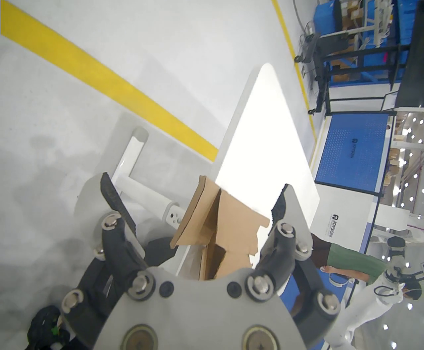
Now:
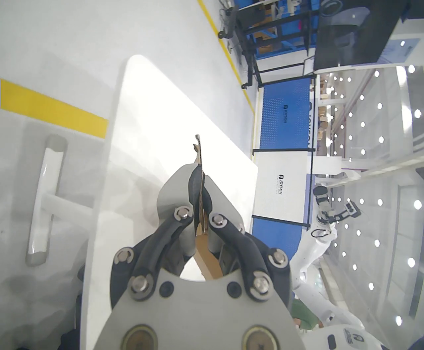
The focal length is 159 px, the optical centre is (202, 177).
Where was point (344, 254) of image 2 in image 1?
[385, 326]
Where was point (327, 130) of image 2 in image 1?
[396, 176]
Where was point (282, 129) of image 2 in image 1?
[346, 164]
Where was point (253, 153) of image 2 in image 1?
hidden
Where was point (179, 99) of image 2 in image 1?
[286, 110]
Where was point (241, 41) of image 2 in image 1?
[317, 67]
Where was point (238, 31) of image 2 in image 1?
[316, 57]
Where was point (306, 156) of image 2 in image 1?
[370, 200]
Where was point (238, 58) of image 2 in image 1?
[310, 84]
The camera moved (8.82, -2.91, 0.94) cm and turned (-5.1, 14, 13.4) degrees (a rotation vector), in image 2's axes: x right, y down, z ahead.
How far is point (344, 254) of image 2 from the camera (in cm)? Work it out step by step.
Match in image 1: (385, 326)
Lens distortion: too large to triangulate
Depth ≈ 556.2 cm
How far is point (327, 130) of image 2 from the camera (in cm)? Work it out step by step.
Match in image 1: (396, 176)
Lens distortion: too large to triangulate
Depth ≈ 420.7 cm
